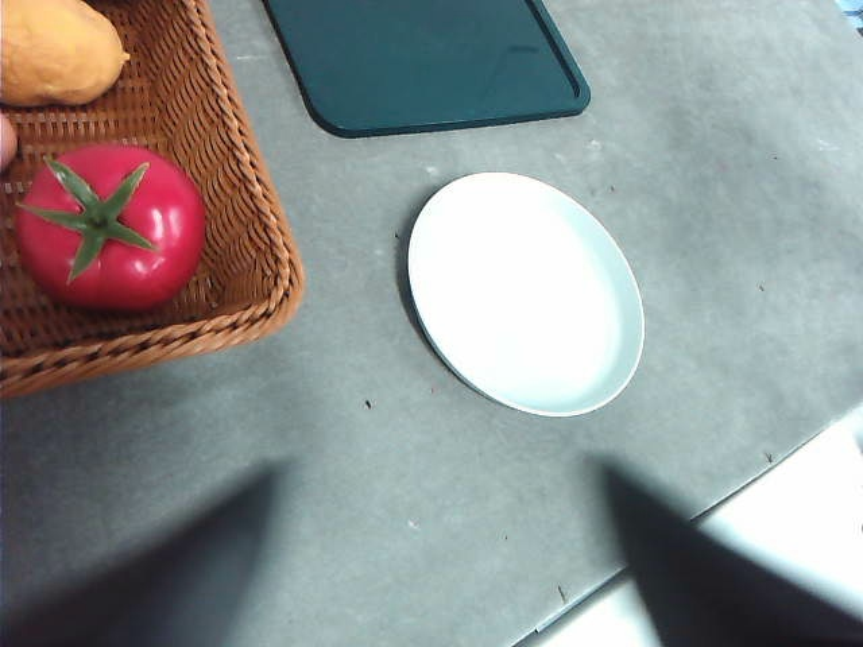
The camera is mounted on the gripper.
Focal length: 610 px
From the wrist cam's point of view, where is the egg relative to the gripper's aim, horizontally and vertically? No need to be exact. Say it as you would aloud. Twenty-one centimetres to the left, then five centimetres up.
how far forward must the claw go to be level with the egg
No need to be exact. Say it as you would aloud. Twenty-one centimetres.
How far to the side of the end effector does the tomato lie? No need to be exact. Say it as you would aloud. Fourteen centimetres to the left.
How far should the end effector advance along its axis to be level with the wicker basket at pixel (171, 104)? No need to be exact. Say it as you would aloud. Twenty-eight centimetres.
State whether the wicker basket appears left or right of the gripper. Left.
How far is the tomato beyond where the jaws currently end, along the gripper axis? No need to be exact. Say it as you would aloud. Sixteen centimetres.
